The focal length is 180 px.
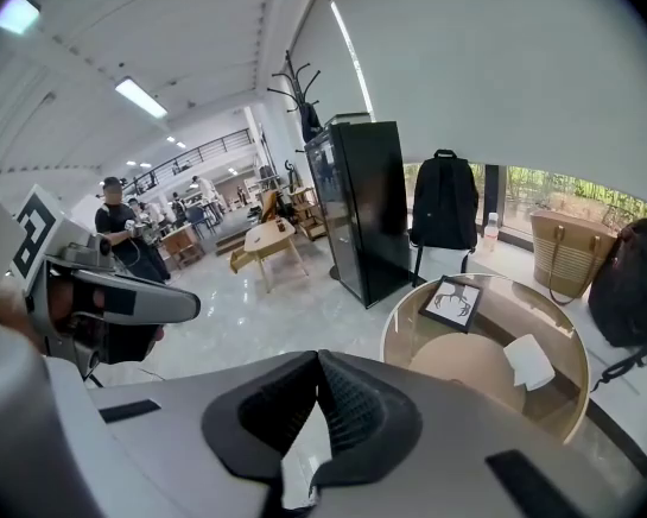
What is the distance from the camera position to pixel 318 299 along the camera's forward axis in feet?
4.680

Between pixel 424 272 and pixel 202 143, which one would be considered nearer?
pixel 424 272

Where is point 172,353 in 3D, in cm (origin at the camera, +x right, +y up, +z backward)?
(-139.0, -87.4, -123.2)

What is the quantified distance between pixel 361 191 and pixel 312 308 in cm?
91.6

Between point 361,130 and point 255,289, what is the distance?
171.0cm

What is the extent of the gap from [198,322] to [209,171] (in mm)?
3644

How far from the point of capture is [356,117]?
790mm

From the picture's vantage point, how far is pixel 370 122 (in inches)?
29.99

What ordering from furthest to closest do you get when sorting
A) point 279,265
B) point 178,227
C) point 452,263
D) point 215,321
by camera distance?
1. point 178,227
2. point 279,265
3. point 215,321
4. point 452,263

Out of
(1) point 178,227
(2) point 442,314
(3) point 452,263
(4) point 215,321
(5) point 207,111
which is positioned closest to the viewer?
(2) point 442,314

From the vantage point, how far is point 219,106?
261.4 centimetres

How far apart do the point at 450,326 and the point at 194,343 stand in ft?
6.025

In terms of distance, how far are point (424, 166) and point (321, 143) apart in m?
0.571

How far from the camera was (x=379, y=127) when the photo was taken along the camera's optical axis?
2.581 feet

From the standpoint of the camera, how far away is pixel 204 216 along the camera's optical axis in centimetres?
364.3

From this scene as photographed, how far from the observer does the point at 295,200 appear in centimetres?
289.3

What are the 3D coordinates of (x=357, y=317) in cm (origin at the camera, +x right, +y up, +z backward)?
(23.3, -39.4, -116.2)

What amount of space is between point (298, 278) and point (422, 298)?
1375 mm

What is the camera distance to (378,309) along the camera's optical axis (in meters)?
1.177

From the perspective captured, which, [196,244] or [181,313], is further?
[196,244]

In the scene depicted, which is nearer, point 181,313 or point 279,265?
point 181,313

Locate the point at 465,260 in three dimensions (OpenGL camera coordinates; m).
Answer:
(0.705, -0.006, -0.763)

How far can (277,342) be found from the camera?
1141 mm
